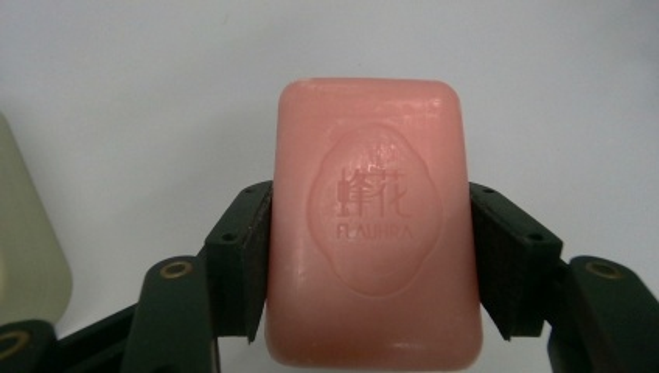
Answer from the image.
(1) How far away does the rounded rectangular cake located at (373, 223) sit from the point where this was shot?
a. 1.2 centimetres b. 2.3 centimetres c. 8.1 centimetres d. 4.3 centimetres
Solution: c
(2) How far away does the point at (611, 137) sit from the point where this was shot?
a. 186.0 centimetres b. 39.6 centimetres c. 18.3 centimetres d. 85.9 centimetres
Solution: c
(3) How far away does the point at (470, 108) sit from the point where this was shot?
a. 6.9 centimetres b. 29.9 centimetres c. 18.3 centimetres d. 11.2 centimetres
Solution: c
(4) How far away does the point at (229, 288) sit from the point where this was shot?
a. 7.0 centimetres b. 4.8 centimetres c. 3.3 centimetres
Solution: a
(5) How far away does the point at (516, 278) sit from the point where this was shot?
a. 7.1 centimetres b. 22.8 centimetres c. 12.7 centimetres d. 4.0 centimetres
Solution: a
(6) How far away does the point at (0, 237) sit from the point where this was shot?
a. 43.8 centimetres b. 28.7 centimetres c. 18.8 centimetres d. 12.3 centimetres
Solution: d
